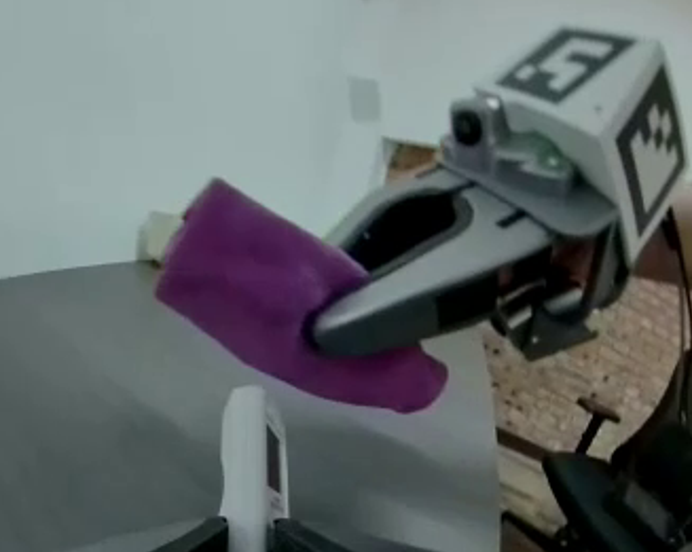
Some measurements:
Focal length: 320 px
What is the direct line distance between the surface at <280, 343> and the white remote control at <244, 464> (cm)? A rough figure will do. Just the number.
5

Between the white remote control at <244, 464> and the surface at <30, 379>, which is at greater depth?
surface at <30, 379>

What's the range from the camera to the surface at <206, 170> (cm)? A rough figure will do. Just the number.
84

